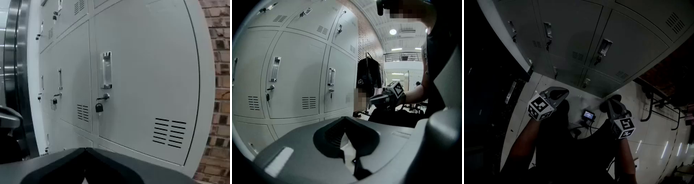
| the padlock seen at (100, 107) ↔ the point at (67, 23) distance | 17.0 inches |
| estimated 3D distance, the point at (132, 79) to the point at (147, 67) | 1.8 inches |
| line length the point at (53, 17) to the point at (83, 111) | 20.4 inches |
